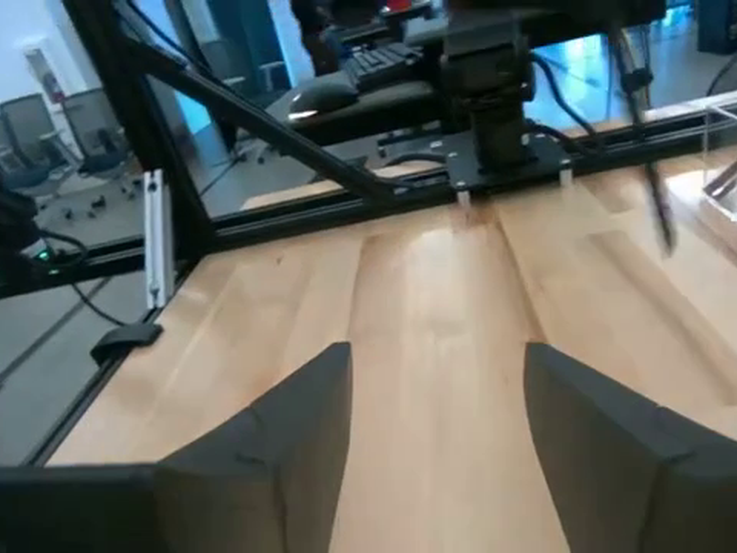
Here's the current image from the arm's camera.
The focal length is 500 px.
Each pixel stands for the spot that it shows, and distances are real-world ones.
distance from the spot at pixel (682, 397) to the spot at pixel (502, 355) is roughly 10 cm
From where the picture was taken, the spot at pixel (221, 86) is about 54 cm away.
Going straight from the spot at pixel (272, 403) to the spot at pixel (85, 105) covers 469 cm.
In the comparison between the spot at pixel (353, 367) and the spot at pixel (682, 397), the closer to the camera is the spot at pixel (682, 397).
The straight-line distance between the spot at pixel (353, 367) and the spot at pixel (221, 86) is 36 cm.
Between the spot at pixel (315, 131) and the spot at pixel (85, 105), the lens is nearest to the spot at pixel (315, 131).
